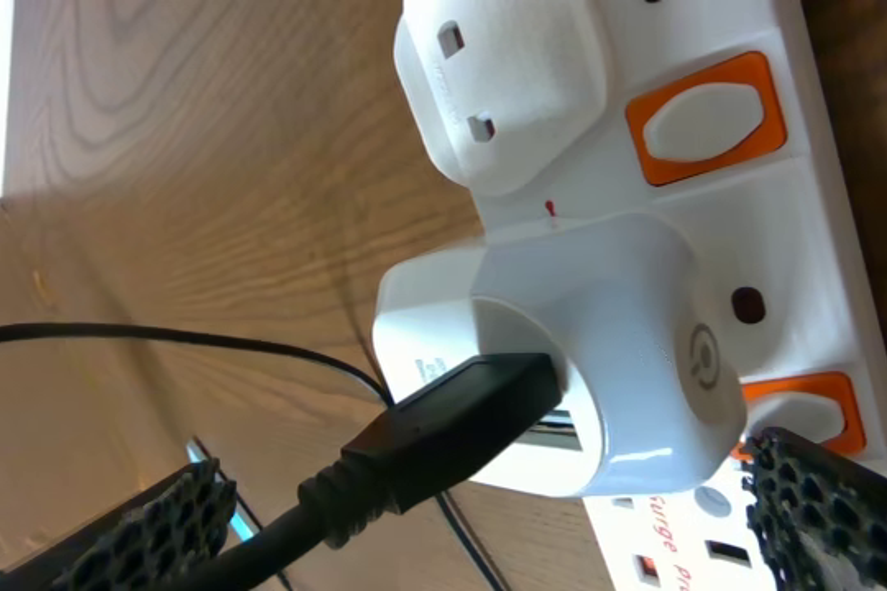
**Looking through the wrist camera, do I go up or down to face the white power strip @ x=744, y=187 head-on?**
up

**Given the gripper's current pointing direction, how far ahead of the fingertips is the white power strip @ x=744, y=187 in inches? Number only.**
0.5

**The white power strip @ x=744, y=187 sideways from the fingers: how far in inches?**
right: 1.8

